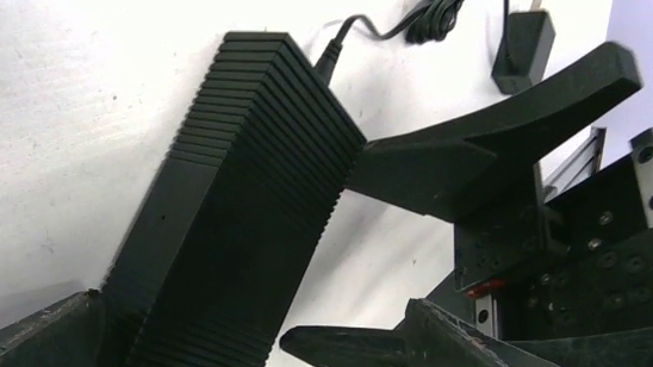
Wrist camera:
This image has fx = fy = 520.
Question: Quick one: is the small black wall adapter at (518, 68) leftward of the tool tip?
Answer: no

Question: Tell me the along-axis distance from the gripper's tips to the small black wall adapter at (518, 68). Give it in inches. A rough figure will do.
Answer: Roughly 9 inches.

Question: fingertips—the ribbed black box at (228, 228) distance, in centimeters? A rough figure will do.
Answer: approx 3 centimeters

